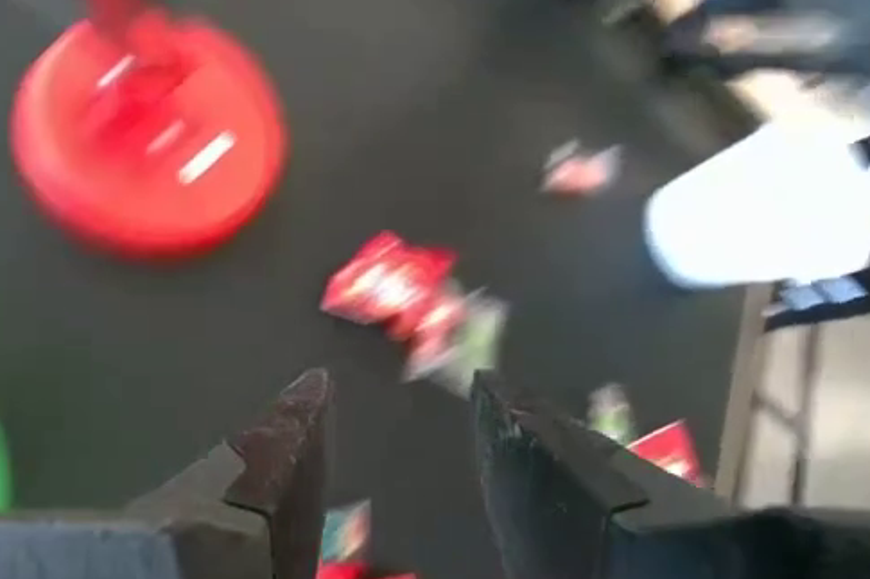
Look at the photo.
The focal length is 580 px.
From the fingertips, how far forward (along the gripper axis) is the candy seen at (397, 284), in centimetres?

I'd say 28.0 centimetres.

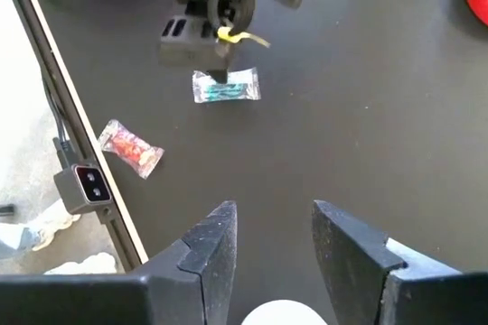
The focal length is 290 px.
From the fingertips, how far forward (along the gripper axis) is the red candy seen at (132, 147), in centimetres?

I'd say 23.9 centimetres.

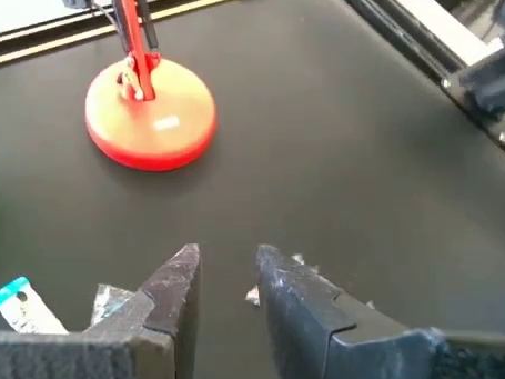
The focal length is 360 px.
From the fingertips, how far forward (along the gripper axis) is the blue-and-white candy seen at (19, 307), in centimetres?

I'd say 16.0 centimetres.

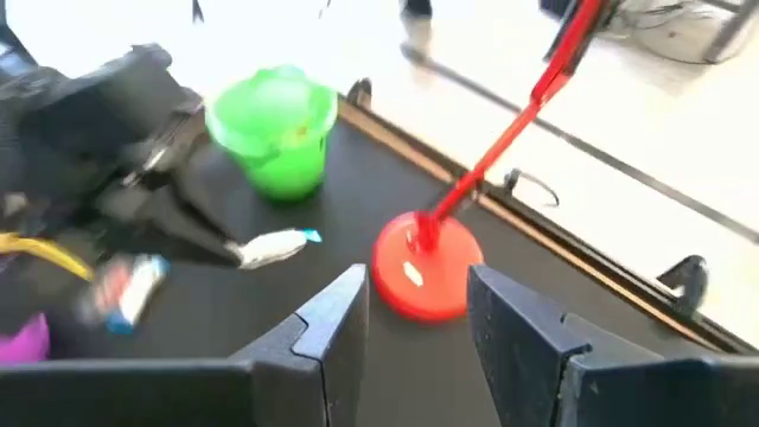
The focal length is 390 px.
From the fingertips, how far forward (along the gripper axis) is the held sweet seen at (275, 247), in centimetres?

I'd say 15.0 centimetres.

